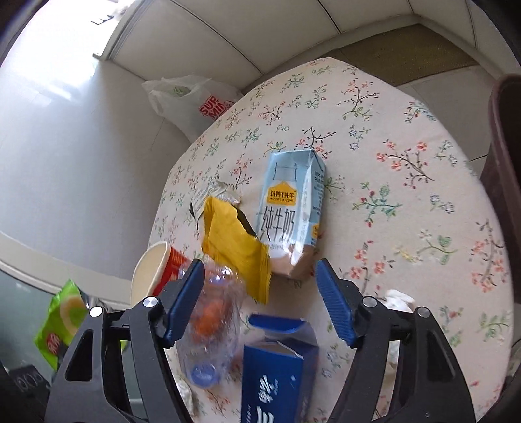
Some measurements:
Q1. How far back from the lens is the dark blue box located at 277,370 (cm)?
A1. 11.6cm

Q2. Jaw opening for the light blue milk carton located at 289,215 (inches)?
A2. 2.3in

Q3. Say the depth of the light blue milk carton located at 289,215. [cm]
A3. 18.0cm

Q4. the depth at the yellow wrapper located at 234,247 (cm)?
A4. 16.4cm

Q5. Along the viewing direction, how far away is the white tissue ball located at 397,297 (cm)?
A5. 11.8cm

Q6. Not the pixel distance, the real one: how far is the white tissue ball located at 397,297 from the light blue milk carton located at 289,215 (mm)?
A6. 118mm

